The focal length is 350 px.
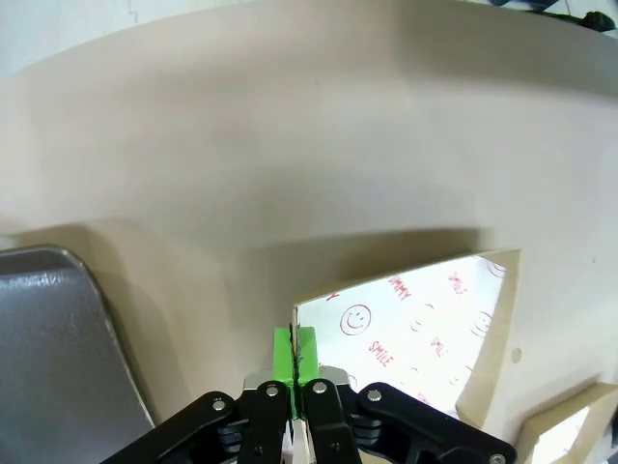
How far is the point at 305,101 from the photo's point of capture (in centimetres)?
16.5

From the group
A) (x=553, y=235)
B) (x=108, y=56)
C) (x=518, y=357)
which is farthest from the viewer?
(x=518, y=357)

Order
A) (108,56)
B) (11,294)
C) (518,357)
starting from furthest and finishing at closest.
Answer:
(518,357) > (11,294) > (108,56)

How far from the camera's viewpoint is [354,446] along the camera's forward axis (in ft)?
0.25

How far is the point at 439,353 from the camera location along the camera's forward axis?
0.20 m

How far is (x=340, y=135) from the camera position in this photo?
0.17 m

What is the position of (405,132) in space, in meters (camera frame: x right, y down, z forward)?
(0.054, -0.056, 0.174)

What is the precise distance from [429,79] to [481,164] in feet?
0.19

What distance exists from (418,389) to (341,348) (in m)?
0.07

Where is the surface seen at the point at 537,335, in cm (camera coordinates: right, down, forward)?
(18.3, 7.6, 22.4)

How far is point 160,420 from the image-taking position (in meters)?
0.21

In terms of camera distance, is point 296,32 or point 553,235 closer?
point 296,32

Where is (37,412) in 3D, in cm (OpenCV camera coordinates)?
(-21.2, 13.8, 19.6)

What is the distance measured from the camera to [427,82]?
0.551ft

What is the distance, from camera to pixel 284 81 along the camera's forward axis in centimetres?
16.2

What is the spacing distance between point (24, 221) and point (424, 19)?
0.26 meters

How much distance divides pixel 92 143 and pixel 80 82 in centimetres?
3.6

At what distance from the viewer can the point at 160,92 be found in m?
0.16

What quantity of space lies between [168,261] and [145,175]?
0.156 ft

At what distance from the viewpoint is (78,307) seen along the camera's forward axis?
0.18m

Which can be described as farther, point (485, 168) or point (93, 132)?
point (485, 168)

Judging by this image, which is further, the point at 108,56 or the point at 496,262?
the point at 496,262

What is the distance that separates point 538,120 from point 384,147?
4.34 inches
